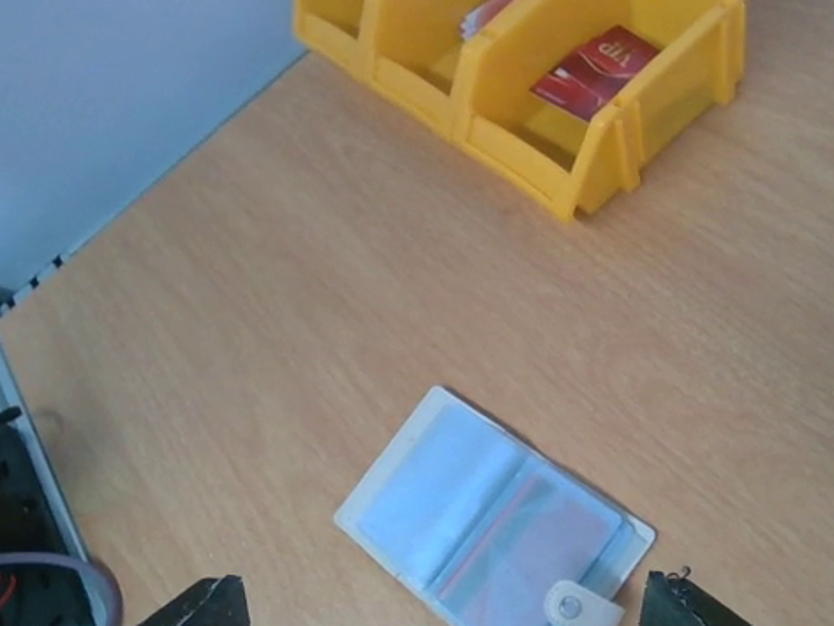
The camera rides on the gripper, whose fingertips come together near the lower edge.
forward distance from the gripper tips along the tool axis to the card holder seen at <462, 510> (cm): 24.3
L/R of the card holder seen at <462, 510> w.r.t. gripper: right
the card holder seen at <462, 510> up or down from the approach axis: down
